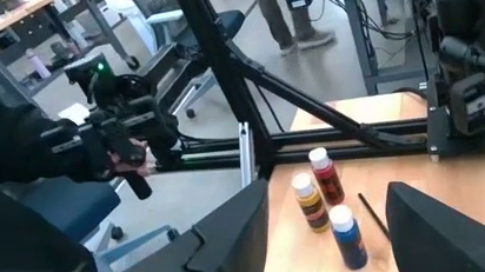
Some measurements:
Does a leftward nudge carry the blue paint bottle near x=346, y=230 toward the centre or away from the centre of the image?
toward the centre
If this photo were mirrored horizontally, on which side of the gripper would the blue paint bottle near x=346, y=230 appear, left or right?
left
